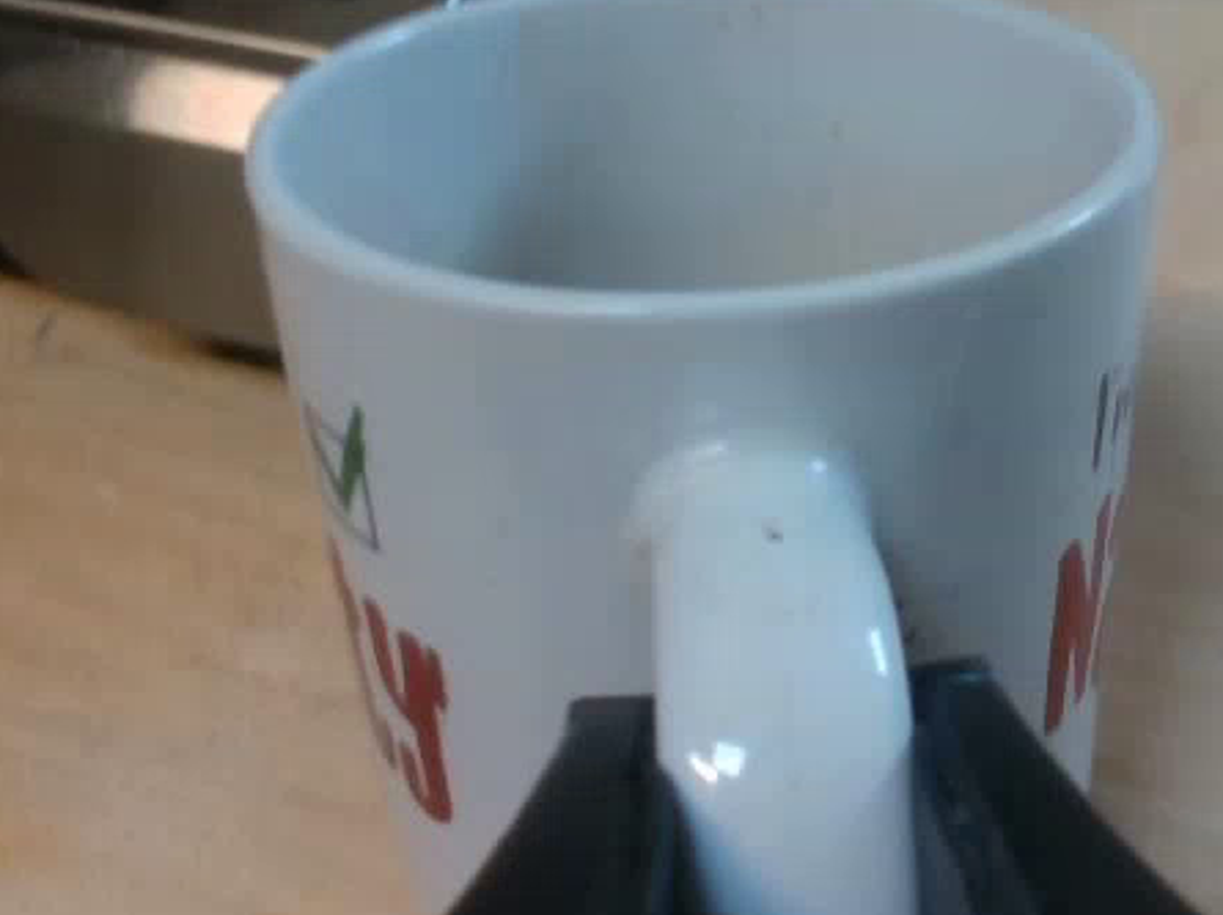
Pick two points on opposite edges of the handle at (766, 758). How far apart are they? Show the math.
Actual size ~ 1.4 cm
Edges: (667, 767), (908, 747)
Size in the image = sqrt((908 - 667)**2 + (767 - 747)**2) = 242 px
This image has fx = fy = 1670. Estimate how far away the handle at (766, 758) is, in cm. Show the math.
Distance = focal length * actual size / size in the image = 1670 * 1.4 / 242 = 9.7 cm
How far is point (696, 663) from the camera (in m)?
0.11
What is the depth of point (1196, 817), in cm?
21.8
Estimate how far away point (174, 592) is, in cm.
24.7
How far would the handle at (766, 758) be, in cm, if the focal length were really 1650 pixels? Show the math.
Distance = focal length * actual size / size in the image = 1650 * 1.4 / 242 = 9.5 cm
